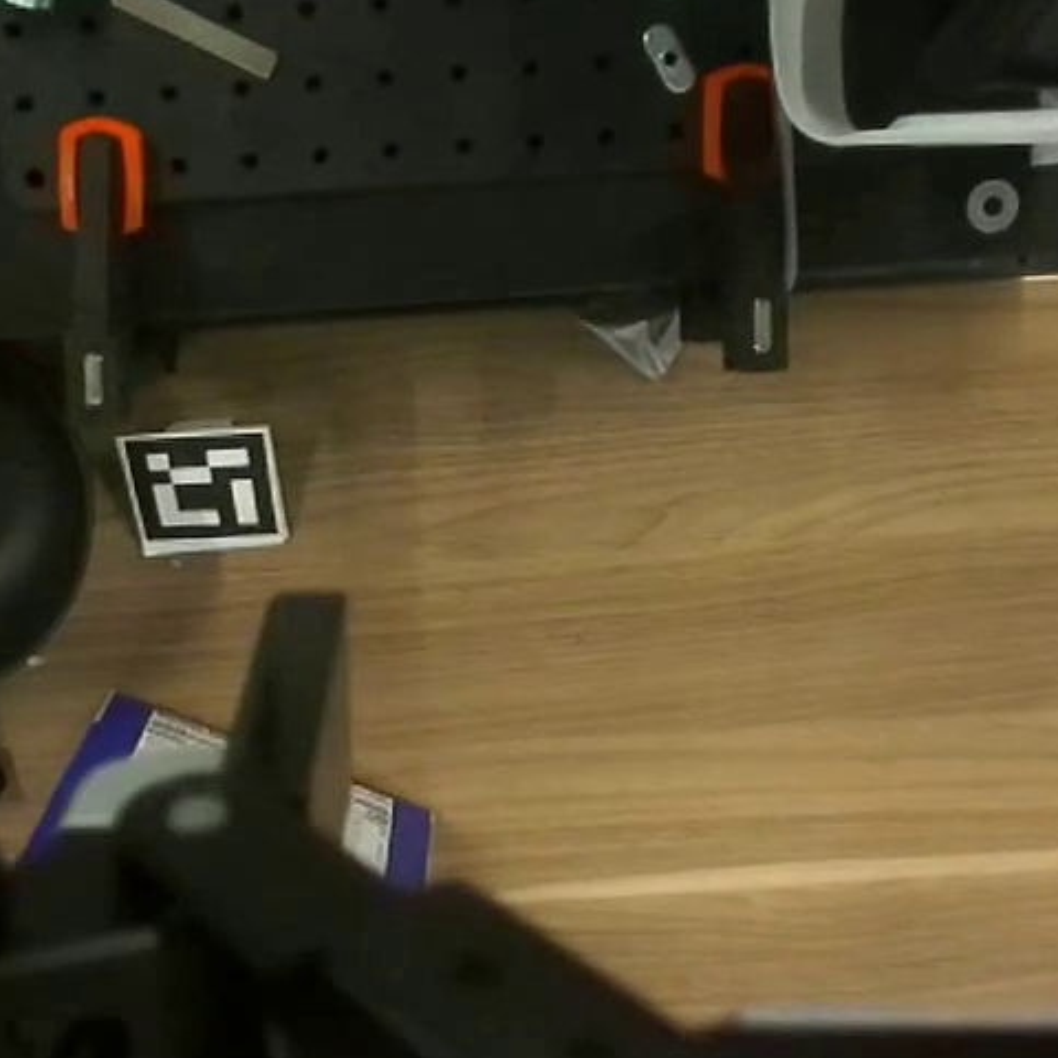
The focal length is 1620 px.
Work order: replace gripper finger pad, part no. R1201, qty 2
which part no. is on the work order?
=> R1201
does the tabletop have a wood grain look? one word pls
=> Yes
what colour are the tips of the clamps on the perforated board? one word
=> Orange
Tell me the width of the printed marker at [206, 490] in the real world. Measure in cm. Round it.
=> About 7 centimetres.
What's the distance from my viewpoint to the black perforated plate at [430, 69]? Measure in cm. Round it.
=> About 58 centimetres.
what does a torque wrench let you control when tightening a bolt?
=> The tightening torque
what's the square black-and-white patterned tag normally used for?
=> It lets a camera work out position and orientation.
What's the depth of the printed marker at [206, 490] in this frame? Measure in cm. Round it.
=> About 72 centimetres.
